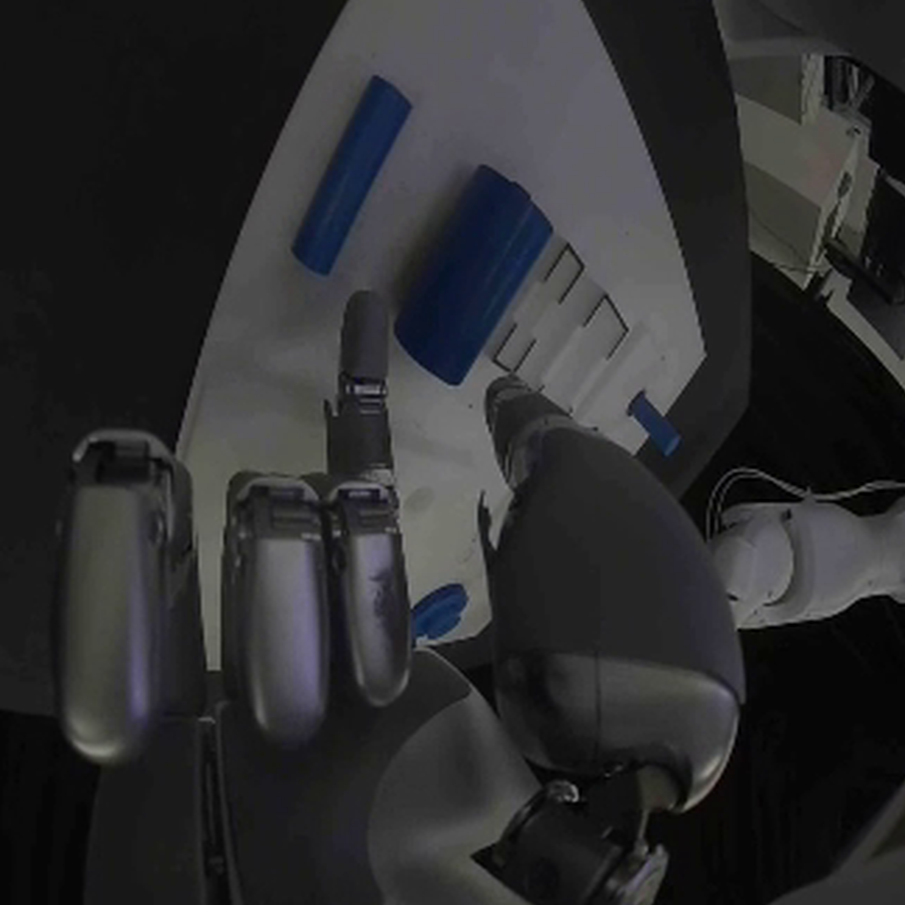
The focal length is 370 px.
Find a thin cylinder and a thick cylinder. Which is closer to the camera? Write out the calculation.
Thin cylinder: pixel (350, 174), depth ≈ 9.7 cm
Thick cylinder: pixel (467, 269), depth ≈ 11.9 cm
Compare the depths: 9.7 < 11.9
Answer: thin cylinder
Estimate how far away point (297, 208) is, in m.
0.108
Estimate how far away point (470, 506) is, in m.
0.250
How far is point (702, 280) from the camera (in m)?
0.234
